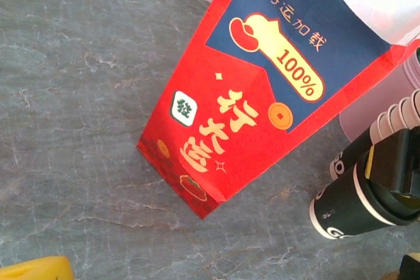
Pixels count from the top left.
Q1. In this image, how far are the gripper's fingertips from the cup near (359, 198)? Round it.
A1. ~30 centimeters

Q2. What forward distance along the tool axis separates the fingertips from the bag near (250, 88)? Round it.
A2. ~17 centimeters

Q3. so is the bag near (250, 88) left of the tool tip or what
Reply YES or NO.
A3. NO

